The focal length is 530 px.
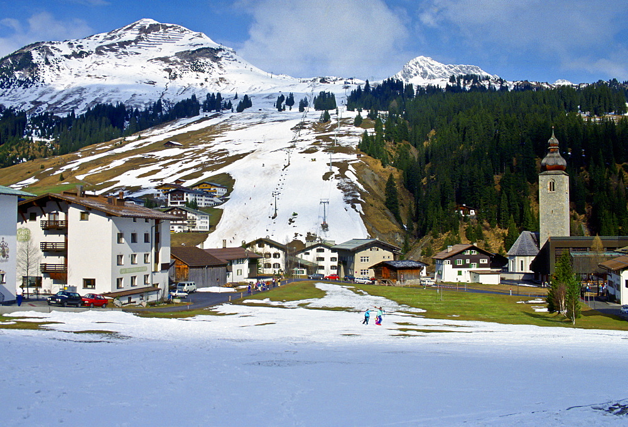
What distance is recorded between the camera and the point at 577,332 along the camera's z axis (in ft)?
109

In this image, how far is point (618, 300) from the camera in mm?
57750

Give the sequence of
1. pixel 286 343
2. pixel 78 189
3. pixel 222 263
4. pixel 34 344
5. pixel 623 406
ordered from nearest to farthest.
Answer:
pixel 623 406
pixel 34 344
pixel 286 343
pixel 78 189
pixel 222 263

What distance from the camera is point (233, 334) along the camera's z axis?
95.1ft

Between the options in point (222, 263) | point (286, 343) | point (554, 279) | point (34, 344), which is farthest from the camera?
point (222, 263)

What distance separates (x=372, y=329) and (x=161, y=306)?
75.9 feet

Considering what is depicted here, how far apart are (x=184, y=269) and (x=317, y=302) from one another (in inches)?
894

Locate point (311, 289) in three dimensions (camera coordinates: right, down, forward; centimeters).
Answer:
(-26, 918, 6300)

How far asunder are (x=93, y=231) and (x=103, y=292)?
243 inches

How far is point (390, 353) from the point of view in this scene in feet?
74.5

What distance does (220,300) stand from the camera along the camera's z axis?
5347cm

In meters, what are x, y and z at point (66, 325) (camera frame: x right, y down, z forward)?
(-13.62, 6.18, 28.89)

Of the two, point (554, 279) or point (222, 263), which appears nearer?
point (554, 279)

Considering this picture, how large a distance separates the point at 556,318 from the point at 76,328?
116 feet

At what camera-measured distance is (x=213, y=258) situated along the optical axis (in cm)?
7350

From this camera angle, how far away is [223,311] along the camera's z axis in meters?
42.7

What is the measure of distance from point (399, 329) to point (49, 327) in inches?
797

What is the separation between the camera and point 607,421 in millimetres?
11930

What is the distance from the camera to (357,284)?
76.8 m

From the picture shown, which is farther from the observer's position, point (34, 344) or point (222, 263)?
point (222, 263)

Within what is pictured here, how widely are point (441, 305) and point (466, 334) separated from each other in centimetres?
2208

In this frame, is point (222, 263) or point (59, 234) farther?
point (222, 263)

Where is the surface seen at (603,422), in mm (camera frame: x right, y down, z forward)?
(6517, 4713, 11844)
